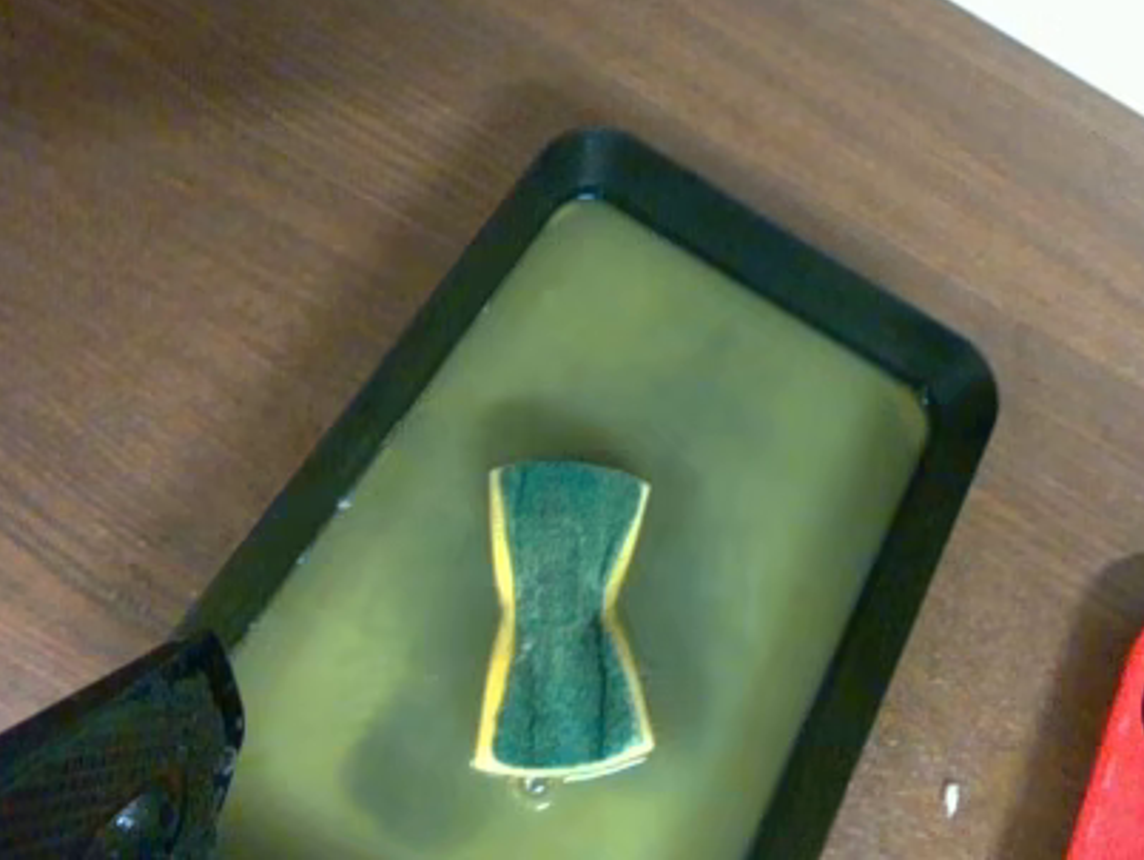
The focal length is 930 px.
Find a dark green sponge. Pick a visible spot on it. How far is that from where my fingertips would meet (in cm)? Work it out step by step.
Where the fingertips would meet: at (690, 678), depth ≈ 9.5 cm
Dark green sponge: at (567, 730), depth ≈ 27.3 cm
Forward = object depth - fingertip depth = 27.3 - 9.5 = 17.8 cm
Right of the fingertips ≈ -3.8 cm
Down from the fingertips ≈ 7.8 cm
Straight-line distance = √(forward² + right² + down²) = √(17.8² + (-3.8)² + 7.8²) = 19.8 cm
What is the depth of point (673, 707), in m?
0.309
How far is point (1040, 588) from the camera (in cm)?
35.9
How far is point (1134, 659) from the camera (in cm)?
34.9
